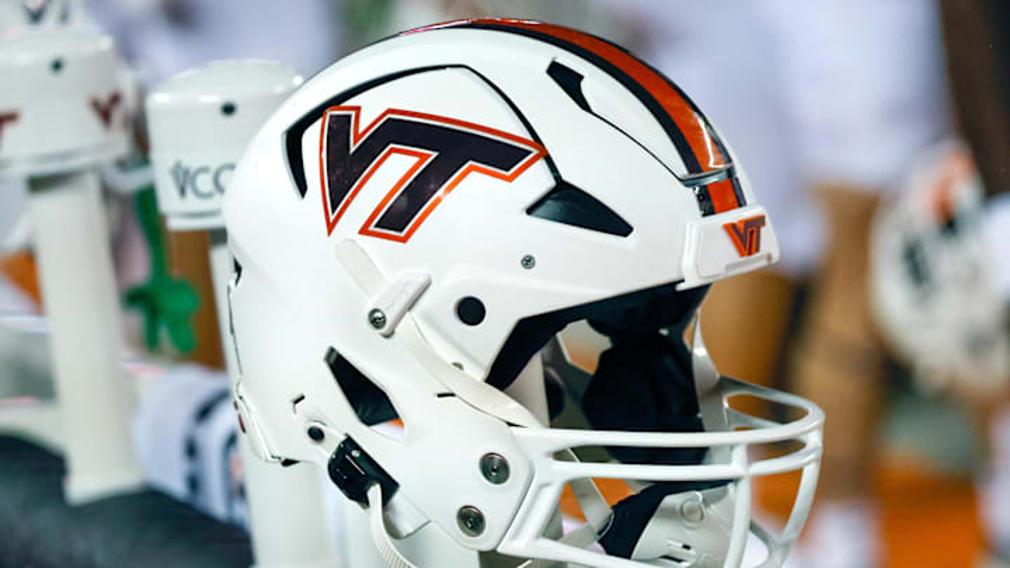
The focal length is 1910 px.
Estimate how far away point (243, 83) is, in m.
1.181
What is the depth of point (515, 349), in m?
0.982
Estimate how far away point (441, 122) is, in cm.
98.3
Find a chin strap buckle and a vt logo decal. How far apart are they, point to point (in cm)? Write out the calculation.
Chin strap buckle: pixel (358, 473), depth ~ 100.6 cm
Vt logo decal: pixel (427, 171), depth ~ 97.4 cm
Offset in the image plane ~ 16.1 cm
Depth offset = 100.6 - 97.4 = 3.2 cm
Straight-line distance = sqrt(offset in the image plane**2 + depth offset**2) = sqrt(16.1**2 + 3.2**2) = 16.4 cm
